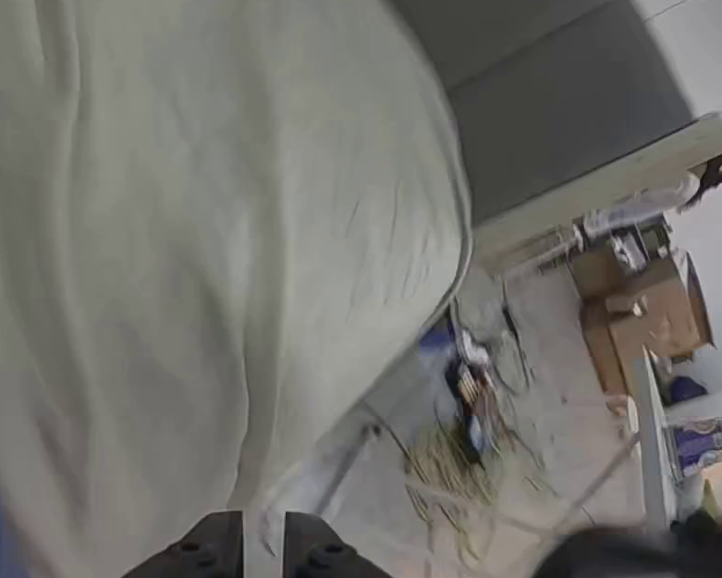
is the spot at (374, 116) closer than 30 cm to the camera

no

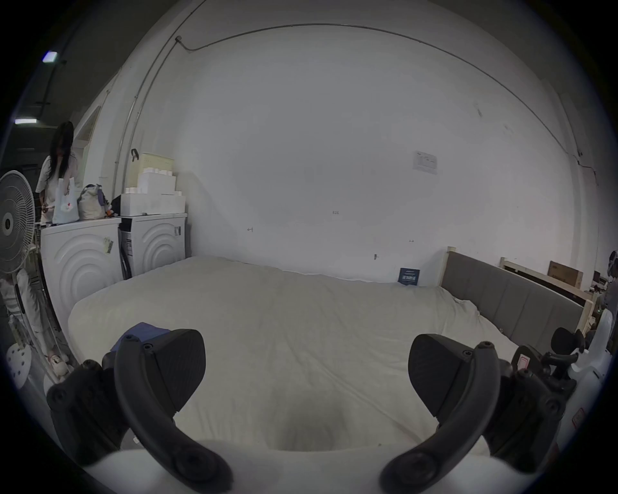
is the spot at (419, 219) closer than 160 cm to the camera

yes

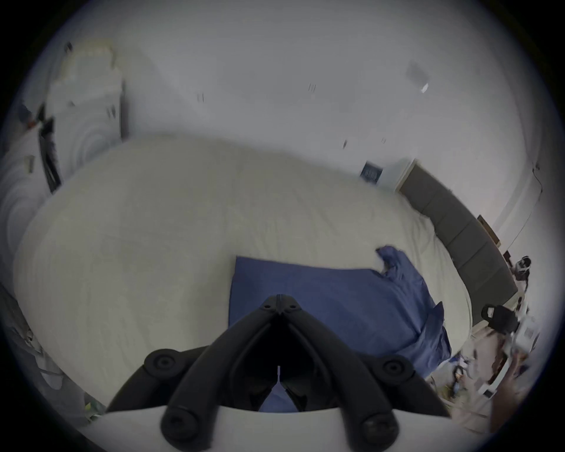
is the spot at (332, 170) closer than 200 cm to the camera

yes

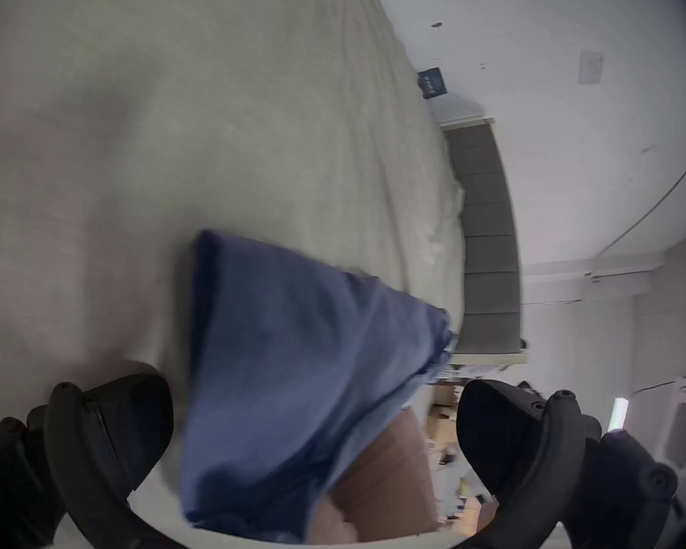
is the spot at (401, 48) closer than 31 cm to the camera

no

